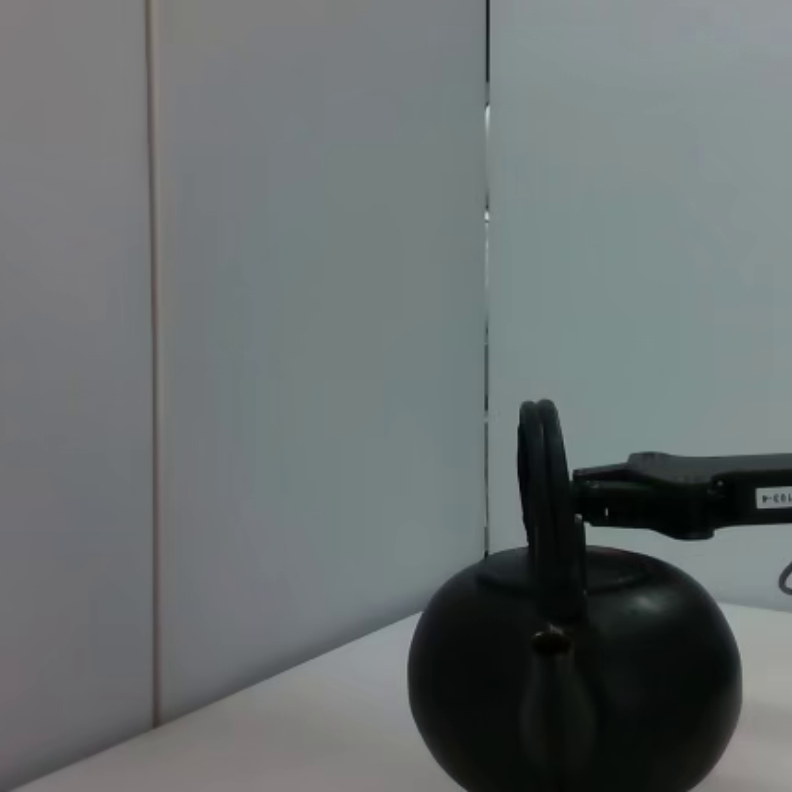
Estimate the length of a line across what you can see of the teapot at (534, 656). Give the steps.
True size: about 12.8 cm
Edges: (428, 744), (654, 558)
Apparent size = sqrt((654 - 428)^2 + (744 - 558)^2) = 293 px
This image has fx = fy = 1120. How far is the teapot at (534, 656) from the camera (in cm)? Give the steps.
Distance from the camera = focal length * true size / apparent size = 1120 * 12.8 / 293 = 48.9 cm
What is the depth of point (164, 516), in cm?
64.0
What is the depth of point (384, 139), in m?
0.83
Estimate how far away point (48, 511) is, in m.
0.57
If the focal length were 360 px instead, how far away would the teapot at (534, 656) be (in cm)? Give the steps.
Distance from the camera = focal length * true size / apparent size = 360 * 12.8 / 293 = 15.7 cm
